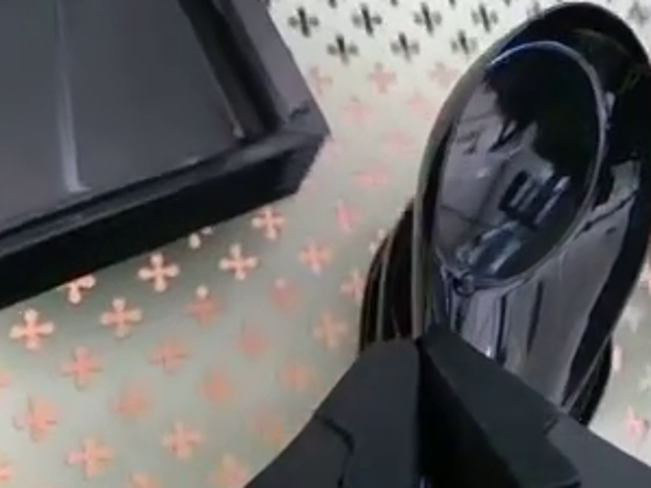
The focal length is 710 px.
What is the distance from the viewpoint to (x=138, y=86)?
115mm

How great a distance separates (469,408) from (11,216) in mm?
70

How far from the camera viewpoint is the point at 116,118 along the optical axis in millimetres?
112

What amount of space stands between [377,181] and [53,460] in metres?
0.085

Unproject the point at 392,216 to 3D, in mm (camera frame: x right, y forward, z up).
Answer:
(15, 156, 6)

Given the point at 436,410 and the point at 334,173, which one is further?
the point at 334,173

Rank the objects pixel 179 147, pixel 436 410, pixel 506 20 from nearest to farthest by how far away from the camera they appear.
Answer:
1. pixel 436 410
2. pixel 179 147
3. pixel 506 20

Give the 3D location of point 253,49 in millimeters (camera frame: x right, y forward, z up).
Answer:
(-12, 119, 33)

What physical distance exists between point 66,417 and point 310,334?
4.8 cm

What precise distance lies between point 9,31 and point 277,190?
0.054 metres

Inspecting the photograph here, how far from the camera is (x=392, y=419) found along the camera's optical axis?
0.075m

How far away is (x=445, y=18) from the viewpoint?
0.176m

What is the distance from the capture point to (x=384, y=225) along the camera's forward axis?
154 millimetres

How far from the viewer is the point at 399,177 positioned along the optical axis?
159 mm

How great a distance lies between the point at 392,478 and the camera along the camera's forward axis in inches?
2.46

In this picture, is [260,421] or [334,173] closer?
[260,421]

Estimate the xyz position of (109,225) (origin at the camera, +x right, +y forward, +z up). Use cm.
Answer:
(-3.4, 11.1, 0.3)

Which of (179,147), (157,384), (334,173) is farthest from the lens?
(334,173)

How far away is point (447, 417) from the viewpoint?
0.269 feet

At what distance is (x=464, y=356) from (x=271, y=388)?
0.055 metres

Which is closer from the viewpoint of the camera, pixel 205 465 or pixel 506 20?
pixel 205 465

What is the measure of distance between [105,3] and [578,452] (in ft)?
0.329

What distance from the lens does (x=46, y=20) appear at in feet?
0.378
